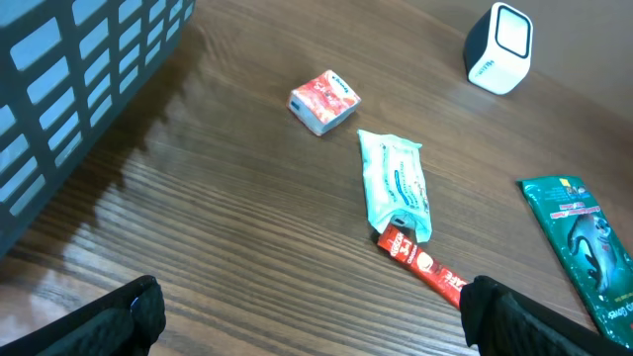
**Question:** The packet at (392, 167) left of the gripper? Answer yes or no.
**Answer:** no

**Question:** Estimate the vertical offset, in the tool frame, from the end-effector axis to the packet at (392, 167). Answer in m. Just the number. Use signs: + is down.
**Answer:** 0.065

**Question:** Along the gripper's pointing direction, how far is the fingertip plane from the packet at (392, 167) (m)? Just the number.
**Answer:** 0.236

